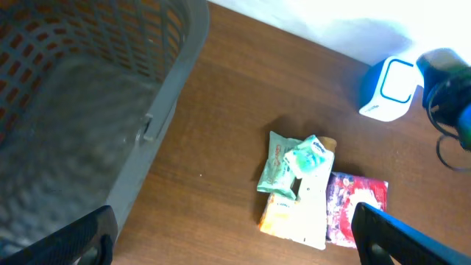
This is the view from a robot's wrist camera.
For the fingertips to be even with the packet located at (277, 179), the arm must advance 0.30 m.
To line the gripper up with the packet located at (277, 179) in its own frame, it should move 0.08 m right and 0.21 m down.
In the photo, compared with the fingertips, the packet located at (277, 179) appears higher.
